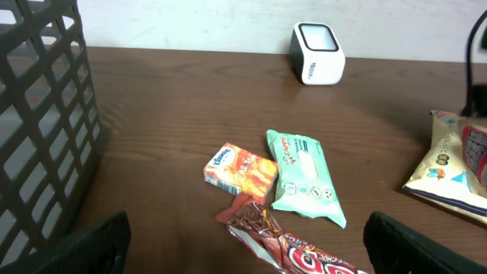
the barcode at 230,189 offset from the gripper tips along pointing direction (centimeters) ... 15.3
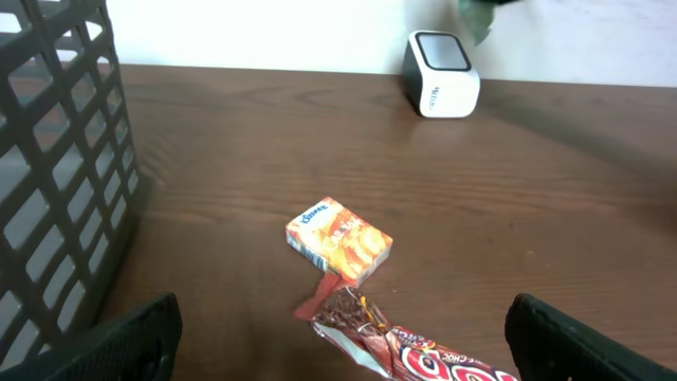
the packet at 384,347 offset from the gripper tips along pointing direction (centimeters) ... 7.8
